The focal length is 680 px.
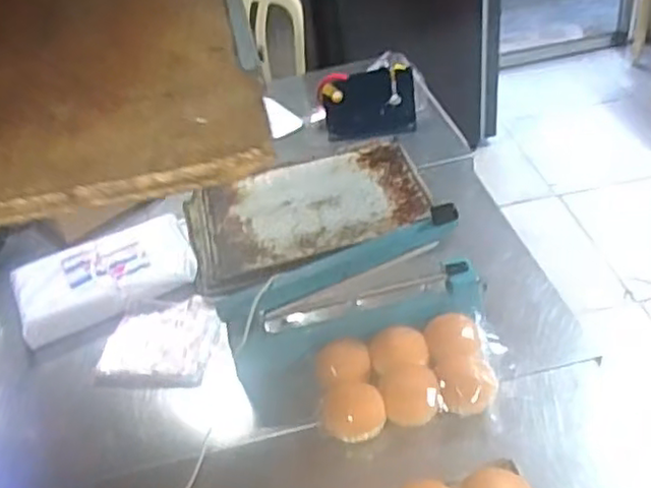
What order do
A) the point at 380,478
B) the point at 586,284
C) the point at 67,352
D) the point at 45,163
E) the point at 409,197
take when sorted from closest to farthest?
the point at 45,163
the point at 380,478
the point at 67,352
the point at 409,197
the point at 586,284

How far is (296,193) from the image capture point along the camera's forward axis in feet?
4.742

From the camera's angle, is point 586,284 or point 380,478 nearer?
point 380,478

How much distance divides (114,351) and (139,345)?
1.97 inches

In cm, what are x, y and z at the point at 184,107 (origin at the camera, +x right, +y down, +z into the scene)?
(-5.3, -5.1, 25.8)

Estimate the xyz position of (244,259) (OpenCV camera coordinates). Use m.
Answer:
(-0.154, 0.030, 1.294)

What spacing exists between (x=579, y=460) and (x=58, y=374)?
868 millimetres

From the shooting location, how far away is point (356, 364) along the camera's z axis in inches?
41.47

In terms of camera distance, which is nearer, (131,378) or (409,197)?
(131,378)

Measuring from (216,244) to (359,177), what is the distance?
0.343 meters

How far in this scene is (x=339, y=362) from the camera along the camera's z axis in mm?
1065

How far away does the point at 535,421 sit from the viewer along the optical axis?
0.966 metres

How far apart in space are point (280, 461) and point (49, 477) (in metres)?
0.381

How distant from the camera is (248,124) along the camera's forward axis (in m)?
0.243

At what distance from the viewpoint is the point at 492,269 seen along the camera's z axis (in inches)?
49.27

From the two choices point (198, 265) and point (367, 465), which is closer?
point (367, 465)

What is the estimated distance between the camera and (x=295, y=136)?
173.7 centimetres

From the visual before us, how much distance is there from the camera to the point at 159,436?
42.40 inches

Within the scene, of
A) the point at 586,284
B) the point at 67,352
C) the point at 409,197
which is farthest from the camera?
the point at 586,284

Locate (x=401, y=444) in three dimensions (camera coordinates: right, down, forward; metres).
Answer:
(0.108, 0.287, 0.962)

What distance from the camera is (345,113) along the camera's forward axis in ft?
5.340

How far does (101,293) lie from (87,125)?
1023 millimetres

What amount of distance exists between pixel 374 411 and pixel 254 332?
0.746 ft
